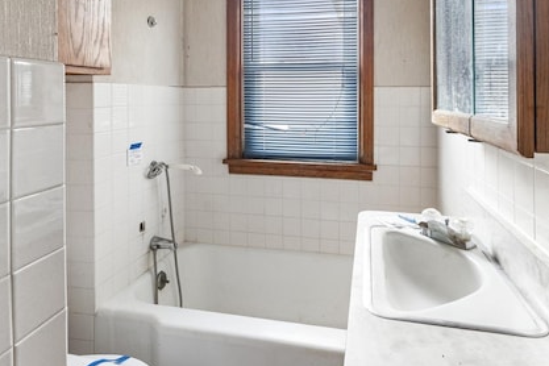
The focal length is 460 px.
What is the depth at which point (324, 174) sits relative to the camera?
2.78 meters

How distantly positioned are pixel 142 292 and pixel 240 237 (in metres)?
0.75

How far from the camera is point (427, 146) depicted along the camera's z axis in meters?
2.65

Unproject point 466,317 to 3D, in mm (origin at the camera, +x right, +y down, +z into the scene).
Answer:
(432, 304, 998)

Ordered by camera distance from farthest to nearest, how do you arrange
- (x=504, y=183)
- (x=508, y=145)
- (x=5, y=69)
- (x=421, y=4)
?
1. (x=421, y=4)
2. (x=504, y=183)
3. (x=508, y=145)
4. (x=5, y=69)

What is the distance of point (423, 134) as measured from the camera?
2652 mm

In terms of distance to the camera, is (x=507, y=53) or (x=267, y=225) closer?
(x=507, y=53)

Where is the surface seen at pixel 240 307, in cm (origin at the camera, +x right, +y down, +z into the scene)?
(-21, 78, 282)

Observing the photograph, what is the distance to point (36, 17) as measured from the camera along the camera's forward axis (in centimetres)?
58

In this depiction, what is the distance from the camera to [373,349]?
87cm

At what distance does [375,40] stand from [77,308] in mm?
2142

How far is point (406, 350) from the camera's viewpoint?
86 cm

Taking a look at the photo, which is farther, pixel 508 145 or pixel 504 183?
pixel 504 183

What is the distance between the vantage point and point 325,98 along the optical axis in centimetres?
282

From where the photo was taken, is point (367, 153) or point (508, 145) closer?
point (508, 145)

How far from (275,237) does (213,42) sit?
4.21ft

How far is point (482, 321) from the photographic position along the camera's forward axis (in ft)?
3.22

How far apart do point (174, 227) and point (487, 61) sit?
226 cm

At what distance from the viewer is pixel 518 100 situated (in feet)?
2.43

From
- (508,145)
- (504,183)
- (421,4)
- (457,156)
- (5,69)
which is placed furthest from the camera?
(421,4)

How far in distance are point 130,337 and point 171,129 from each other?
4.26 feet

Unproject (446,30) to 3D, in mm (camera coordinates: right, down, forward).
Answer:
(543, -475, 1449)

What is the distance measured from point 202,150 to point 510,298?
2.20m
